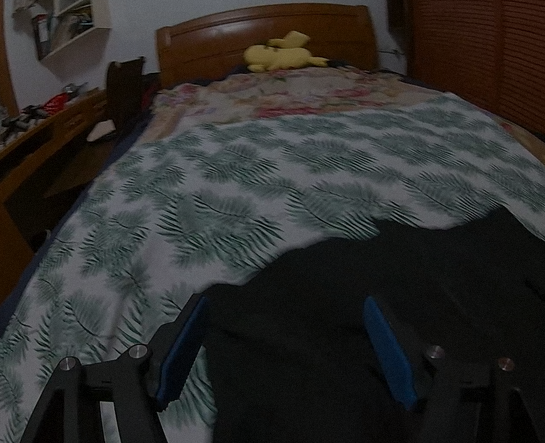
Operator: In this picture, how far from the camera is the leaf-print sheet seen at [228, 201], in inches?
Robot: 16.6 in.
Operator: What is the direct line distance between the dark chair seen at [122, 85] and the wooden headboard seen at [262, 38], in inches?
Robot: 35.6 in.
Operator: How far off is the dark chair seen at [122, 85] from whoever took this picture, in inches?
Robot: 37.2 in.
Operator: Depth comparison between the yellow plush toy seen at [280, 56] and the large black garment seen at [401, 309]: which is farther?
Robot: The yellow plush toy.
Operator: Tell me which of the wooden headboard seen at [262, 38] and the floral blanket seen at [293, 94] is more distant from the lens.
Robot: The wooden headboard.
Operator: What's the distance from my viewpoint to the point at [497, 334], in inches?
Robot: 6.8 in.
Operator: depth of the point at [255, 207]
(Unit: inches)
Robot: 15.8 in.
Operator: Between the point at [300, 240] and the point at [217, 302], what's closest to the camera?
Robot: The point at [217, 302].
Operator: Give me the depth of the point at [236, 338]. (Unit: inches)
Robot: 8.8 in.
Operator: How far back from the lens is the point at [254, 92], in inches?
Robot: 43.7 in.
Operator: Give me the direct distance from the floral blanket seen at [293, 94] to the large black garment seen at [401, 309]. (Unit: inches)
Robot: 41.0 in.
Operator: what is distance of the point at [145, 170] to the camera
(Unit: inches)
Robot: 23.3 in.
